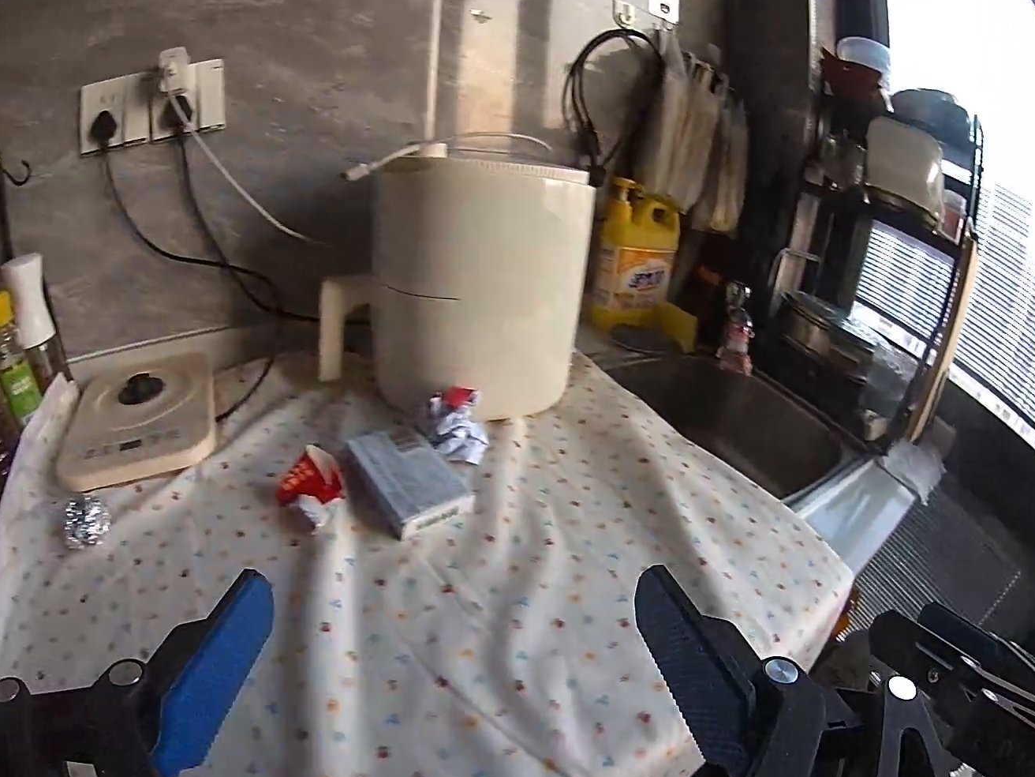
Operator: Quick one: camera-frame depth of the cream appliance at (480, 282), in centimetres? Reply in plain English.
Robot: The cream appliance at (480, 282) has a depth from the camera of 39.9 cm.
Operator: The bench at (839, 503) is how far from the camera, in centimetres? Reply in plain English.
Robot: From the viewpoint of this photo, the bench at (839, 503) is 41.0 cm away.
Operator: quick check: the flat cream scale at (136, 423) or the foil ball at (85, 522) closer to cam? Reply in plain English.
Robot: Weighing the flat cream scale at (136, 423) against the foil ball at (85, 522) for camera distance, the nearer is the foil ball.
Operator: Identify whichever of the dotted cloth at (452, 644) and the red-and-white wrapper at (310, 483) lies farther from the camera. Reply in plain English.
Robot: Given the dotted cloth at (452, 644) and the red-and-white wrapper at (310, 483), the farther one from the lens is the red-and-white wrapper.
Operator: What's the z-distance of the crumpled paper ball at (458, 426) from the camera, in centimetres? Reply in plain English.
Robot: The camera is separated from the crumpled paper ball at (458, 426) by 40.8 cm.
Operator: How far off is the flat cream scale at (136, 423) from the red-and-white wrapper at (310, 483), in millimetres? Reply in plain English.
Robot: The straight-line distance between the red-and-white wrapper at (310, 483) and the flat cream scale at (136, 423) is 216 mm.
